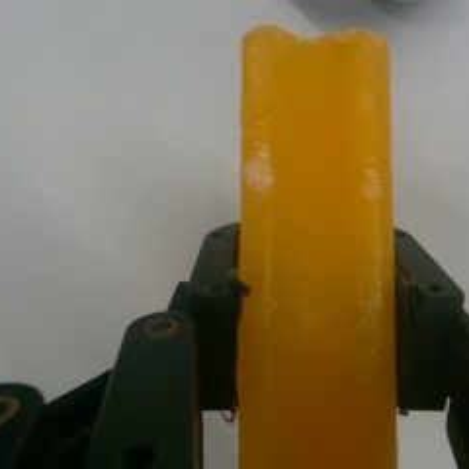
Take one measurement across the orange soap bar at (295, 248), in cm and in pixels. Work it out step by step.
True size: about 2.9 cm
Edges: (241, 248), (391, 248)
Size in pixels = 391 - 241 = 150 px
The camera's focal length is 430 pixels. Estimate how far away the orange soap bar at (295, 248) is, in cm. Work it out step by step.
Distance = focal length * true size / size in pixels = 430 * 2.9 / 150 = 8.3 cm
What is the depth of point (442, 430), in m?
0.19
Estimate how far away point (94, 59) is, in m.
0.21
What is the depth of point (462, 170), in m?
0.21
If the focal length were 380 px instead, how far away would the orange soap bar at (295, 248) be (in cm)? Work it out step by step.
Distance = focal length * true size / size in pixels = 380 * 2.9 / 150 = 7.3 cm
